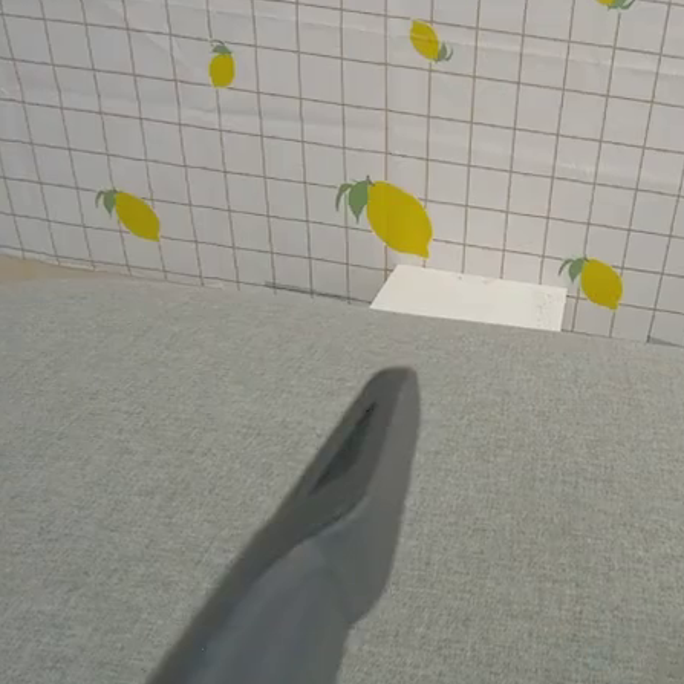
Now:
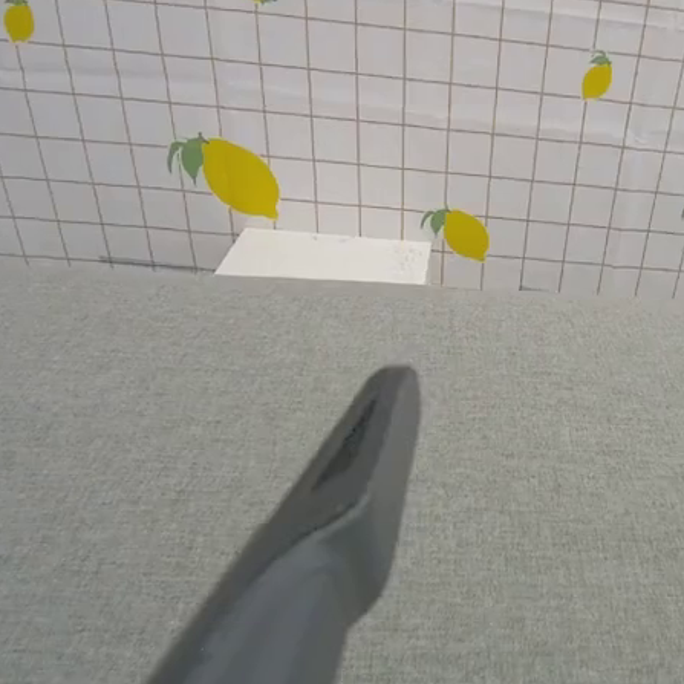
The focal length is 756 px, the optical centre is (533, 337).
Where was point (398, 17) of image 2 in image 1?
[558, 78]
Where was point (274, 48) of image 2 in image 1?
[442, 102]
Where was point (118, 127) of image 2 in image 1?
[296, 167]
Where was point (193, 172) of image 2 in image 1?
[357, 211]
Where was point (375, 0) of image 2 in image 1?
[539, 62]
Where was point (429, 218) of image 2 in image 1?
[567, 265]
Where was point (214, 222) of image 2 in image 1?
[371, 257]
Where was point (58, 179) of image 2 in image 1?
[238, 210]
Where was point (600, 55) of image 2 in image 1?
out of view
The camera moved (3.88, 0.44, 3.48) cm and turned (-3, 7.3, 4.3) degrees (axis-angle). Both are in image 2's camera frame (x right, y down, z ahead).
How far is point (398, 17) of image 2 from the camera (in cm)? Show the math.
In image 1: (558, 78)
Lens distortion: small
Corrected for the turn = (558, 78) rotated by (3, -7.3, -4.3) degrees = (440, 34)
Disparity in x = 440 − 398 = 42 px
Pixels from centre = 440 − 533 = -93 px
Depth = (focal length × move right − pixels from centre × move ahead) ÷ disparity = (756 × 3.88 − (-93) × 3.48) ÷ 42 = (2933.28 − (-323.64)) ÷ 42 = 3256.92 ÷ 42 = 77.5 cm
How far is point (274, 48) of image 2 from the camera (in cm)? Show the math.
In image 1: (442, 102)
Lens distortion: small
Corrected for the turn = (442, 102) rotated by (3, -7.3, -4.3) degrees = (320, 63)
Disparity in x = 320 − 274 = 46 px
Pixels from centre = 320 − 533 = -213 px
Depth = (focal length × move right − pixels from centre × move ahead) ÷ disparity = (756 × 3.88 − (-213) × 3.48) ÷ 46 = (2933.28 − (-741.24)) ÷ 46 = 3674.52 ÷ 46 = 79.9 cm
